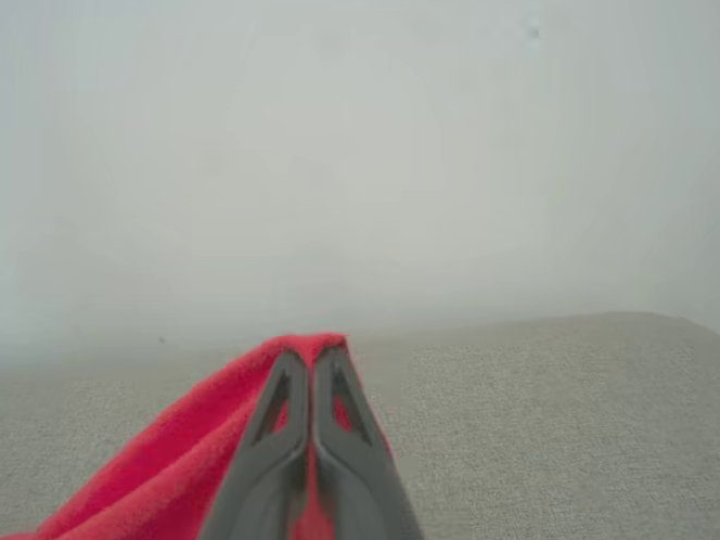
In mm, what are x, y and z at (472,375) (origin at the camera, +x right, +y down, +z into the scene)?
(85, 81, 408)

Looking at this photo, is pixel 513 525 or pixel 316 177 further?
pixel 316 177

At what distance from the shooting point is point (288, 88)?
0.497m

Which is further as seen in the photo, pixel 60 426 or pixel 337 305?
pixel 337 305

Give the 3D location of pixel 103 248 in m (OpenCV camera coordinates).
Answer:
(-0.273, -0.023, 0.553)

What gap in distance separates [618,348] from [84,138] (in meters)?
0.512

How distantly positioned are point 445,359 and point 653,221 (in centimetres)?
34.4

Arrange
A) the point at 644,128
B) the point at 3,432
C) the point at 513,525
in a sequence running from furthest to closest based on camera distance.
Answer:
the point at 644,128, the point at 3,432, the point at 513,525

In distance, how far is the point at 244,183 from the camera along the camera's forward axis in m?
0.536

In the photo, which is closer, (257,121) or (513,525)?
(513,525)

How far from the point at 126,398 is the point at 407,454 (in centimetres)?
21.7

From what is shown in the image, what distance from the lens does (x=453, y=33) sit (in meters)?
0.492

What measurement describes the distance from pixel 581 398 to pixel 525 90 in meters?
0.297

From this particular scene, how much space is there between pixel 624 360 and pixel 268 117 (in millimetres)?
374

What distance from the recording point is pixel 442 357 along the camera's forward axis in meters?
0.429

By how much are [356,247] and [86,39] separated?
1.048ft

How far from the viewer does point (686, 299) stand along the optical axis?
0.677m

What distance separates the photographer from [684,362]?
430mm

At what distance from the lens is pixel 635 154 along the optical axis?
571mm

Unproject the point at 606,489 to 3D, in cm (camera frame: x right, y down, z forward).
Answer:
(14.8, 13.2, 31.8)

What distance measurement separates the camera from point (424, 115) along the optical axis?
0.524 metres

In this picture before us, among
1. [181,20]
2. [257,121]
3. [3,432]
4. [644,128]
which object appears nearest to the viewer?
[3,432]

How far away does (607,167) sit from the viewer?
575mm
